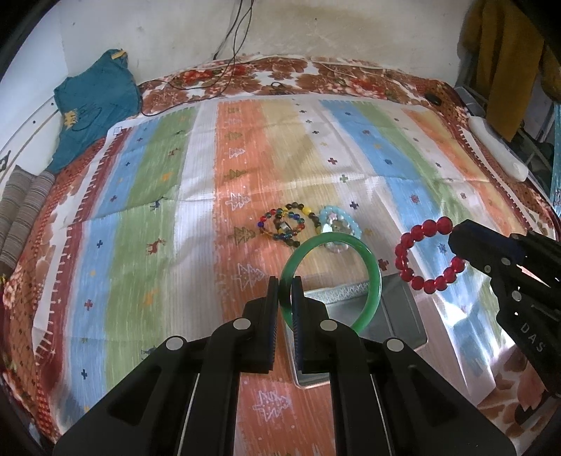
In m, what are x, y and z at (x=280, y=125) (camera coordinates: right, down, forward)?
(-0.009, -0.255, 0.478)

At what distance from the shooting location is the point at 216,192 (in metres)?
0.351

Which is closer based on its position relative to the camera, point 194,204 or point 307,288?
point 307,288

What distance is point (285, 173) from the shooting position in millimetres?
380

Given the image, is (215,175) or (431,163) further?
(431,163)

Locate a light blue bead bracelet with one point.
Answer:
(337, 228)

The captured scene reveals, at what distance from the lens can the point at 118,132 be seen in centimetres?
49.2

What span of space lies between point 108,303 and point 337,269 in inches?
13.34

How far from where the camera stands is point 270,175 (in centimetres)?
37.8

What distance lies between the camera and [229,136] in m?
0.443

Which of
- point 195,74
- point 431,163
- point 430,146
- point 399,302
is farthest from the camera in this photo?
point 195,74

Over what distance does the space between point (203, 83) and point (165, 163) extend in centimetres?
47.7

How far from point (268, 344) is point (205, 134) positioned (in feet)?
1.616

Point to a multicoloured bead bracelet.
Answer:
(284, 225)

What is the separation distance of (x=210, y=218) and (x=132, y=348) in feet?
0.744

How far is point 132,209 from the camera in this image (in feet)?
1.052

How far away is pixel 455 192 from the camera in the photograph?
1.282 feet

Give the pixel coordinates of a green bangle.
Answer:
(372, 274)

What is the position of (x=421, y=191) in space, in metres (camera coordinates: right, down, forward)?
(0.286, -0.083, 0.377)

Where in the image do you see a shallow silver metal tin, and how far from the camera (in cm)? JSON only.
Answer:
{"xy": [403, 316], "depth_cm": 20.0}

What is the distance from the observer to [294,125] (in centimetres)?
48.0
